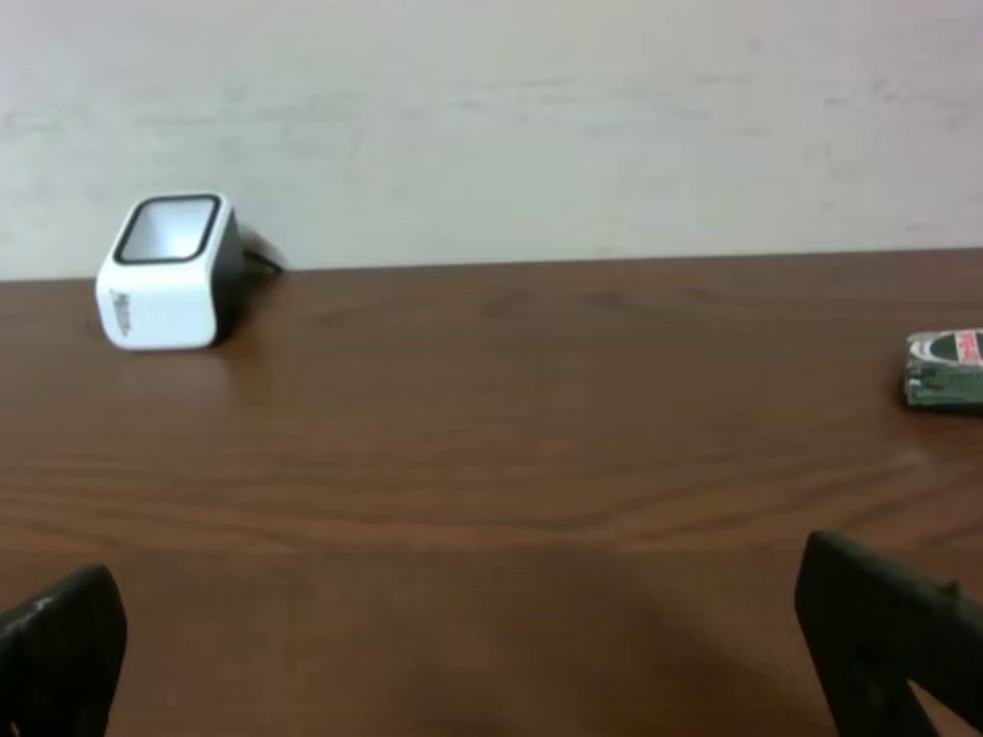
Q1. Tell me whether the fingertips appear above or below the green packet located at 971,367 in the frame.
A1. Below

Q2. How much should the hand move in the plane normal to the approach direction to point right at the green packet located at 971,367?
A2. 29.4 cm right, then 8.2 cm down

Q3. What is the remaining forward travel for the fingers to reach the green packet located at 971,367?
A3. About 26.3 cm

